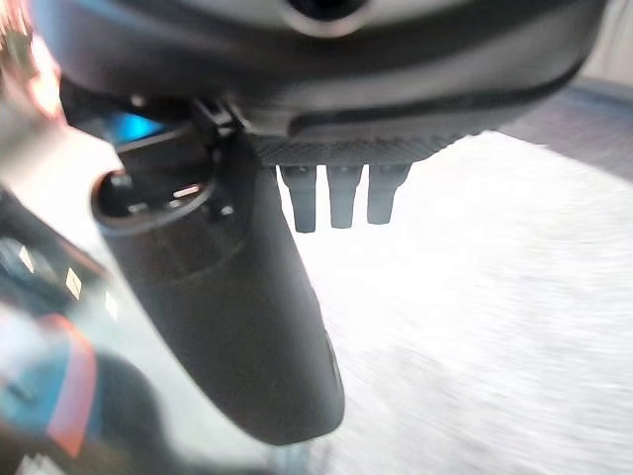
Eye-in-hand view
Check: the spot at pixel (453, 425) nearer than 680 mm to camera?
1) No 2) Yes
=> 2
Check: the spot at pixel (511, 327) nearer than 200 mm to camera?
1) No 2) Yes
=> 1
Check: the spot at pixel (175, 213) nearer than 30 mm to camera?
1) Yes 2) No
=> 2
